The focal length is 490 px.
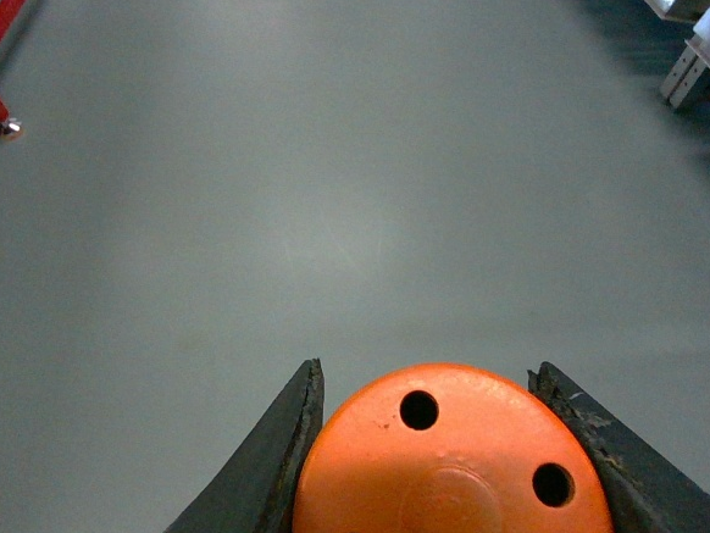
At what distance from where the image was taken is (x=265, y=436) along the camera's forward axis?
0.072m

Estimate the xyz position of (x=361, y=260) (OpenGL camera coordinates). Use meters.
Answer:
(0.016, 0.015, -1.252)

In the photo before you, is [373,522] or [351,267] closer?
[373,522]

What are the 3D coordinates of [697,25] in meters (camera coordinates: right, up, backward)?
(0.976, 0.691, -1.396)

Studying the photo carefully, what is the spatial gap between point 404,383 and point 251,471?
0.086 ft

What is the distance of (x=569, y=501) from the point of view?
0.080m

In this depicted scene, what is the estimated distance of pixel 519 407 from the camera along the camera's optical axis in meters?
0.074

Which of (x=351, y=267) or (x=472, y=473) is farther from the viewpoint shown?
(x=351, y=267)

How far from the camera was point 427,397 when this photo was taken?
7.6 centimetres

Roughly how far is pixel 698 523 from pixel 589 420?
0.060 ft

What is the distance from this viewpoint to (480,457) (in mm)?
71

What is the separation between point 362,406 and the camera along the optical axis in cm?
7.7

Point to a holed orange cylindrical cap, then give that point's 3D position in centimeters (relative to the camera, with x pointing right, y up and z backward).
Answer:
[454,467], at (1.4, -2.9, -7.0)

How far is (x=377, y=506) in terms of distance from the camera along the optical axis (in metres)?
0.069

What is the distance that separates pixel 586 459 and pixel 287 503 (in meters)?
0.048

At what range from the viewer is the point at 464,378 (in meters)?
0.076

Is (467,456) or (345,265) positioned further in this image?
(345,265)

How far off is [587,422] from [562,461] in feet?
0.038
